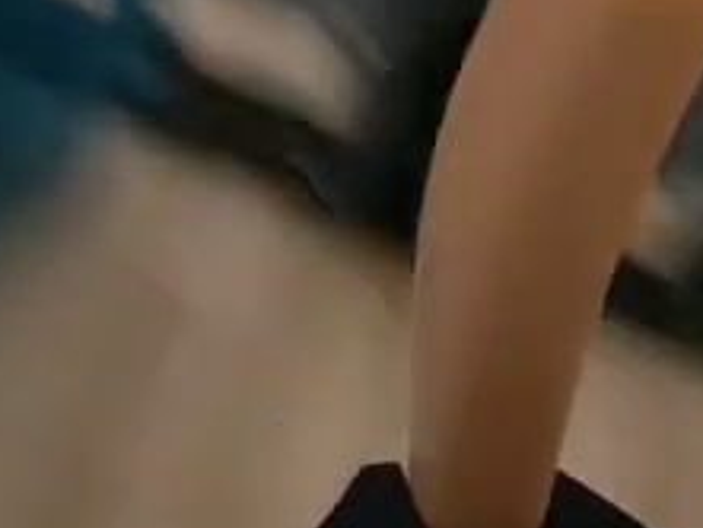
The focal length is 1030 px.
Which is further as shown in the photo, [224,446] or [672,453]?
[672,453]

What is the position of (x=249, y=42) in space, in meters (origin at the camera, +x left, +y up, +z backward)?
(0.072, 0.157, -0.758)

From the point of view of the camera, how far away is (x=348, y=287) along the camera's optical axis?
0.615m

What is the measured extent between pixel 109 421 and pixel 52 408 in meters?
0.027

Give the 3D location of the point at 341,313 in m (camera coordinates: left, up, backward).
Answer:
(0.005, -0.029, -0.597)

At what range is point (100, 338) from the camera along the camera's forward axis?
1.724 ft

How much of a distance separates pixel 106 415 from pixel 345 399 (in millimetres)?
128

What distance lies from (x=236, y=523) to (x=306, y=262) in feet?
0.624

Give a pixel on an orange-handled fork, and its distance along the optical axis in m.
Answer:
[529,243], 0.078 m

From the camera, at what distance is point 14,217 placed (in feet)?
1.841

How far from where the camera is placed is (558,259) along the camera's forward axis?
0.078 metres

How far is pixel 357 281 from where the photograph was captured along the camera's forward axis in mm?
619

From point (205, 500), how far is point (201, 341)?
9.9cm

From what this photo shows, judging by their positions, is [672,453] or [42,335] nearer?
[42,335]

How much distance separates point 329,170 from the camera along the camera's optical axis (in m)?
0.667

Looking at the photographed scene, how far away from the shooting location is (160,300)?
0.557 meters

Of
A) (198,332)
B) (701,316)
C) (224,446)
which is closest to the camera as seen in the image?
(224,446)

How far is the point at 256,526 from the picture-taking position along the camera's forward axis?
1.556ft
